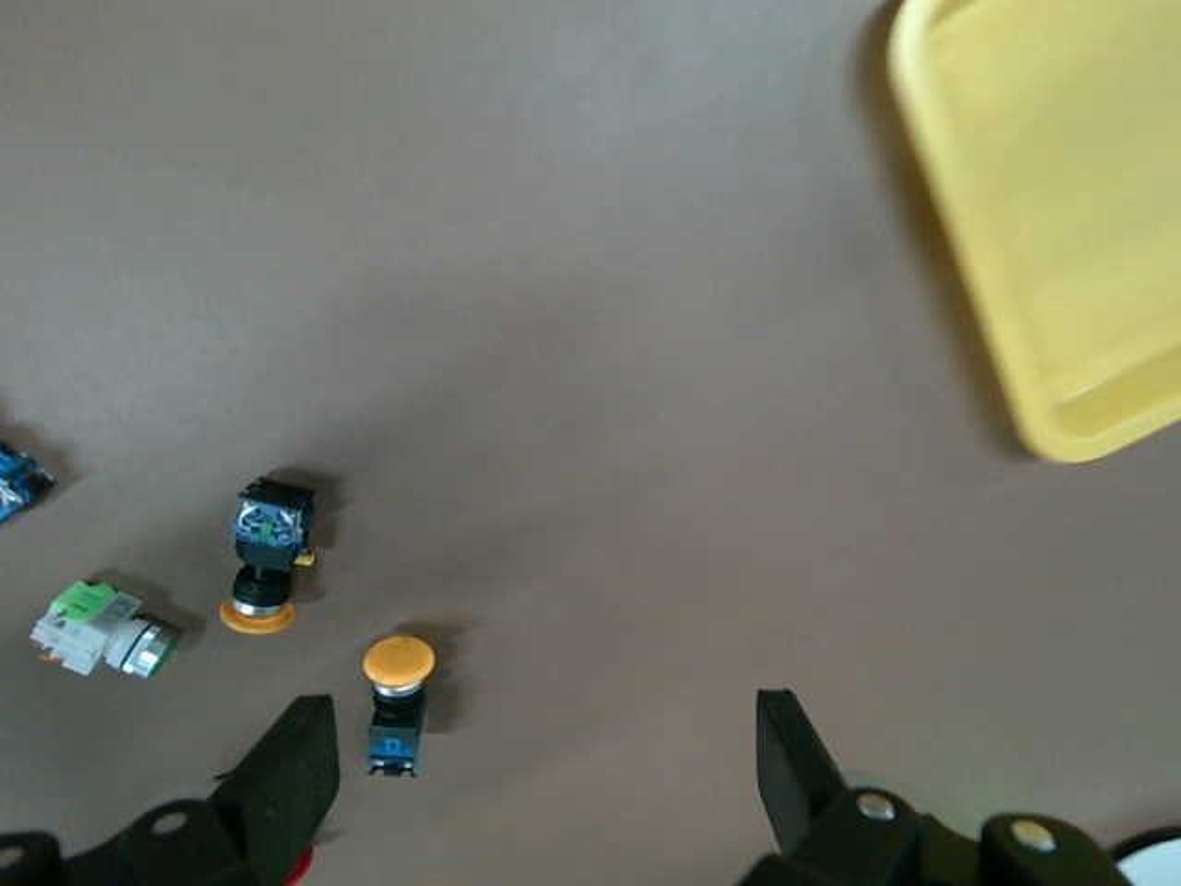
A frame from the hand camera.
Query: Please work out how wide the yellow button at (399, 663) is. Report lengths in cm. Roughly is fine.
Result: Somewhere near 4 cm.
Query: Say how far the shallow yellow plastic tray at (1039, 106) is from the yellow button at (399, 663). Report lengths in cm. Roughly is fine.
Result: 44 cm or so.
Query: Camera distance of the yellow button at (399, 663)? Report lengths in cm. Roughly is fine.
Result: About 40 cm.
